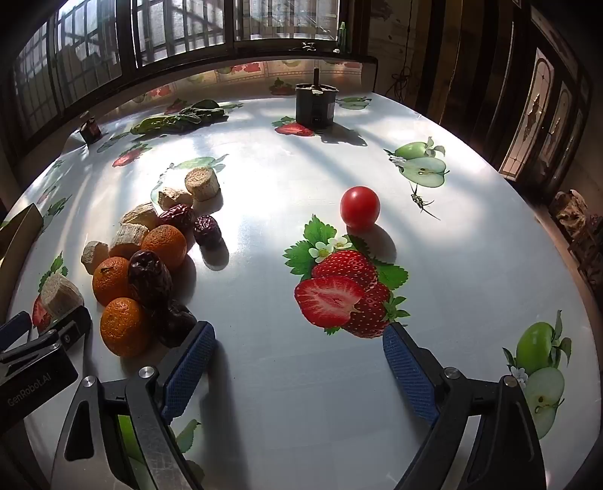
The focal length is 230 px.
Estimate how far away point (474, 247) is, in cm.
15.1
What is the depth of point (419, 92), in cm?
89.4
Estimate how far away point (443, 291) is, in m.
0.131
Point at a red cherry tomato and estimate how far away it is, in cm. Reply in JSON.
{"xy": [361, 206], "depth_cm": 14.0}
